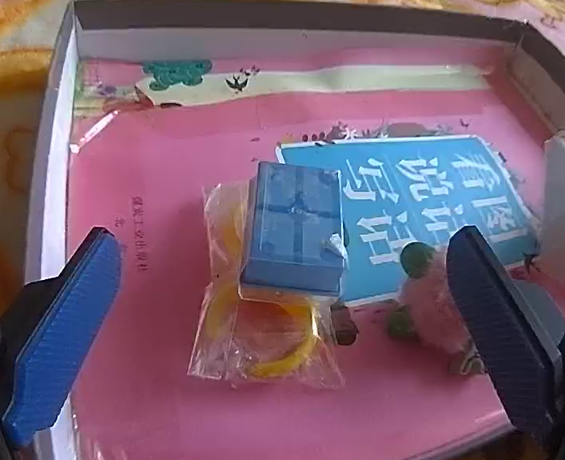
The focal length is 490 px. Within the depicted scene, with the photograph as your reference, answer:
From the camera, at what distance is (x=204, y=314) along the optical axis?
0.16 meters

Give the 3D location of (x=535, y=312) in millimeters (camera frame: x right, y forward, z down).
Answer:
(46, 82, 18)

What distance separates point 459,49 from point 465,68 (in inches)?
0.54

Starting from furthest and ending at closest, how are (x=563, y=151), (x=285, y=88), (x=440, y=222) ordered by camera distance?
1. (x=285, y=88)
2. (x=440, y=222)
3. (x=563, y=151)

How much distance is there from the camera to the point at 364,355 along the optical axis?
175mm

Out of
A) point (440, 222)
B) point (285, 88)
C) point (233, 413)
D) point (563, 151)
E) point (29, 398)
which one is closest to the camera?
point (29, 398)

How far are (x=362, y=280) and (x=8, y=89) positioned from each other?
19.4 cm

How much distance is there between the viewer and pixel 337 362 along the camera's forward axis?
0.17 meters

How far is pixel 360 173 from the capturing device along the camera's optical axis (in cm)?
22.4

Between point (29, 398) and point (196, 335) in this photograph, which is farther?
point (196, 335)

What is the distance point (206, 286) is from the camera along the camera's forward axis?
7.15 inches

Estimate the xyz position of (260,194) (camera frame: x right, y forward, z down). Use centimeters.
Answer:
(-0.7, 15.7, -1.1)

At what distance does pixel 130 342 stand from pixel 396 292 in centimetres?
10.2

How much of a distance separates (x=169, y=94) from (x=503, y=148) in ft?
0.61

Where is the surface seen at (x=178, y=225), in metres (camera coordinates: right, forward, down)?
(-0.041, 0.193, -0.001)

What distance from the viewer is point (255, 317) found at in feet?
0.53

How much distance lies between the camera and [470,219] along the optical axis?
222 mm

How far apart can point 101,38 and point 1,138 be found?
75mm

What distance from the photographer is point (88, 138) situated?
208 mm

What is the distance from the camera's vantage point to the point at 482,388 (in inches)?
6.83

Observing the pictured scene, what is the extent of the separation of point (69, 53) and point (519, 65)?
0.29 meters

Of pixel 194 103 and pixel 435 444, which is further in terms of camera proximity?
pixel 194 103

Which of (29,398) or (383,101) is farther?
(383,101)
